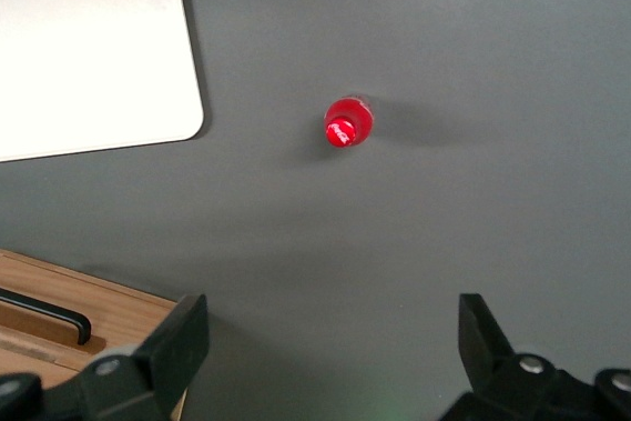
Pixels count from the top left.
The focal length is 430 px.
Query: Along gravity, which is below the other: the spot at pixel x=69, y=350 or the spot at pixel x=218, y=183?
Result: The spot at pixel x=218, y=183 is lower.
